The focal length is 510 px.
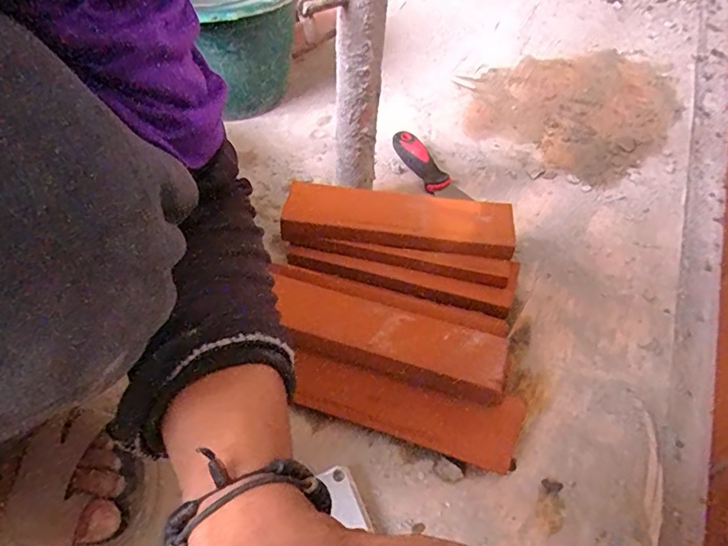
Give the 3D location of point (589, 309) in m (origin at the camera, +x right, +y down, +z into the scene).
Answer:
(0.238, 0.038, 0.536)

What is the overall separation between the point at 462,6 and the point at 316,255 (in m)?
0.806

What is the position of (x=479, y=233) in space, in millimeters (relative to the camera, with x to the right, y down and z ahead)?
(112, -39, 494)

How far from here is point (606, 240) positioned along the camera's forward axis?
597mm

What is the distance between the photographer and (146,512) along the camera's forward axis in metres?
0.389

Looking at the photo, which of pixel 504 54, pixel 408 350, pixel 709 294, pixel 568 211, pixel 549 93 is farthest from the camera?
pixel 504 54

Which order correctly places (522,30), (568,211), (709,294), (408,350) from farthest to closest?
(522,30), (568,211), (709,294), (408,350)

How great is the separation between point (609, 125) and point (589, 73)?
0.472ft

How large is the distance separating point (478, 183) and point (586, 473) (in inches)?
14.61

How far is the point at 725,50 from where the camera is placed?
89.8 cm

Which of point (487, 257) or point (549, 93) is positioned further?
point (549, 93)

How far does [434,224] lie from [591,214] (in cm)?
24.7

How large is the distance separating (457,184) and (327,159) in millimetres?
179

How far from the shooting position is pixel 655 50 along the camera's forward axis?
2.981 ft

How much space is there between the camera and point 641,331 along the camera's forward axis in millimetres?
511

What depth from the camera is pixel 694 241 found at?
61.1cm

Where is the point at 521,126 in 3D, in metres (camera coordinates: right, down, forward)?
(0.231, -0.215, 0.743)

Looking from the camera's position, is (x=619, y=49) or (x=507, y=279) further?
(x=619, y=49)

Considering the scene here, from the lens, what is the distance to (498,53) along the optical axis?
2.917 feet

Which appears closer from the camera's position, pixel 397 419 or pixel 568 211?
pixel 397 419

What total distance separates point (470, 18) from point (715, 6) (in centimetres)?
52.5

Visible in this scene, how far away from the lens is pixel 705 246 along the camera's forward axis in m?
0.608

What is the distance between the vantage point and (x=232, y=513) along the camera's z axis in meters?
0.163
